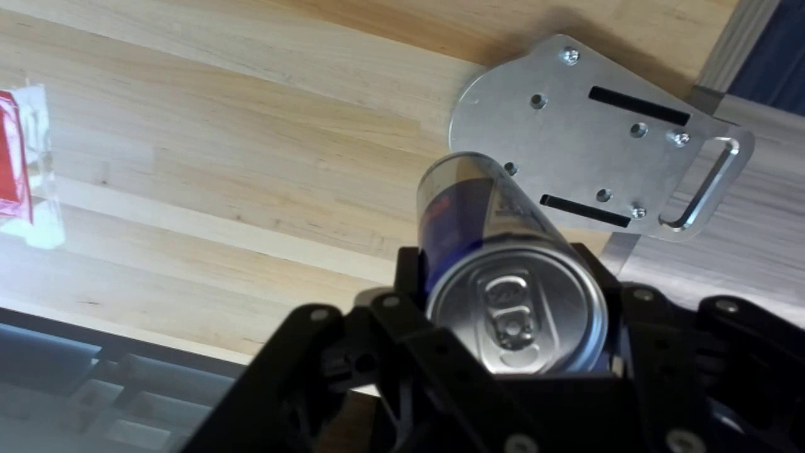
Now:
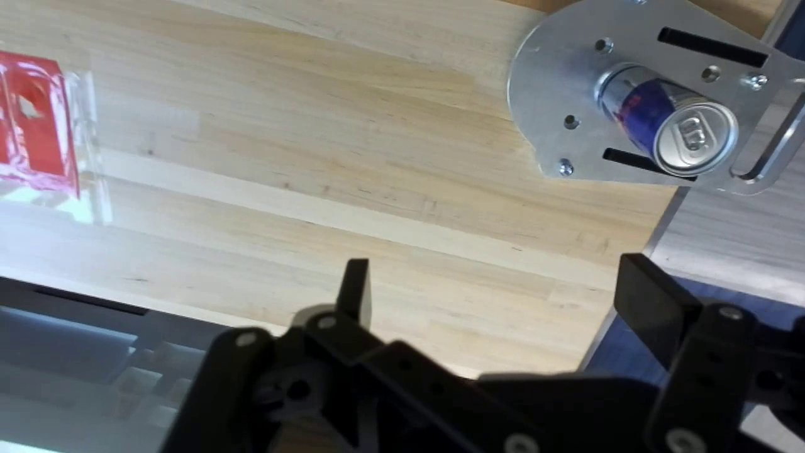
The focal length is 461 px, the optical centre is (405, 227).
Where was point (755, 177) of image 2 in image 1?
[682, 225]
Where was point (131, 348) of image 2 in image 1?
[93, 360]
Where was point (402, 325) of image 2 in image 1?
hidden
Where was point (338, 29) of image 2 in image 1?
[288, 74]
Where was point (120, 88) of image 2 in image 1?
[74, 120]
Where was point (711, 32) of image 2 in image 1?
[637, 92]
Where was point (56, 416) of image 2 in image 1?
[13, 430]
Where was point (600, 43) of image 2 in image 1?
[536, 97]
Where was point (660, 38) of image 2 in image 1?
[591, 95]
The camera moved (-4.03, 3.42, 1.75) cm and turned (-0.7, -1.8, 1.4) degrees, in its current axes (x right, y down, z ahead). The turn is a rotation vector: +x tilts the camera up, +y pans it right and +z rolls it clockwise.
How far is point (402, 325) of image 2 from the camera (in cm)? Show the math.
Same point in image 1: hidden, so can't triangulate
Estimated depth ≈ 59.2 cm
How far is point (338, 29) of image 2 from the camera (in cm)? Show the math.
Same point in image 1: (288, 74)
Lens distortion: small
Without the rotation = (288, 74) rotated by (0.7, 1.8, -1.4) degrees = (299, 72)
Disparity in y = 72 - 29 = 43 px
Pixels from centre = 72 - 227 = -155 px
Depth = (focal length · move down - pixels from centre · move ahead) / disparity = (461 · 3.42 - (-155) · 1.75) / 43 = (1576.62 - (-271.25)) / 43 = 1847.87 / 43 = 43.0 cm
